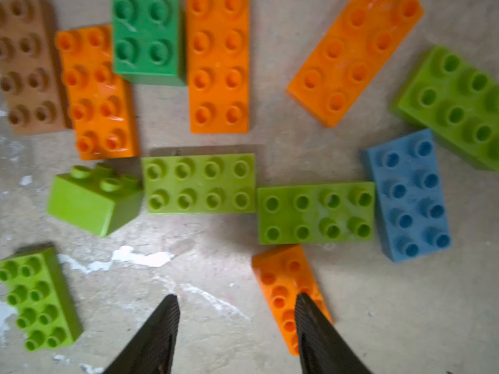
Q: From the camera's viewpoint, on which side of the orange brick @ x=283, y=281 is the dark green brick @ x=147, y=39 located: left or right?
A: Left
Q: If objects were handed over in order from the top of the image to the bottom, which of the brown brick @ x=22, y=64 or the blue brick @ x=408, y=197 would be handed over first?
A: The brown brick
Q: In a top-bottom mirrored copy of this photo, which side shows the blue brick @ x=408, y=197, right or left?
A: Right
Q: With the origin at the dark green brick @ x=147, y=39 and x increasing to the right in the image, is the blue brick @ x=408, y=197's x coordinate negative or positive?
A: Positive
Q: Where, right or left, would the brown brick @ x=22, y=64 be in a top-bottom flipped copy of the picture?
A: Left
